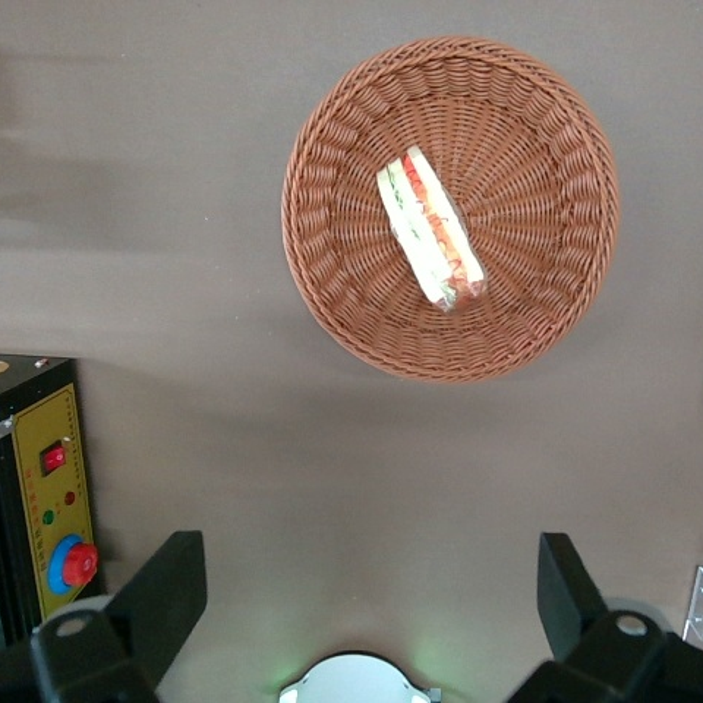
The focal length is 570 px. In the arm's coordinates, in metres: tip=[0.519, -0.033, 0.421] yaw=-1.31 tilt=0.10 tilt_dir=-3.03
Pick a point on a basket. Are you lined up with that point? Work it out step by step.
Basket: pixel (513, 142)
Where the gripper would land: (409, 305)
Offset right in the image ≈ 0.096 m
Offset up in the image ≈ 0.149 m
Image right, in the arm's axes = (cos(yaw), sin(yaw)) = (cos(-1.31), sin(-1.31)) = (0.258, -0.966)
Image up, in the arm's axes = (-sin(yaw), cos(yaw)) = (0.966, 0.258)
Move = offset right × image right + offset up × image up = 0.096 × (0.258, -0.966) + 0.149 × (0.966, 0.258) = (0.169, -0.054) m
New position = tip + move = (0.519, -0.033) + (0.169, -0.054) = (0.688, -0.087) m
Length of the move = √(0.169² + (-0.054)²) = 0.177 m
Lined up (within 0.02 m)? 0.177 ≥ 0.02, so no
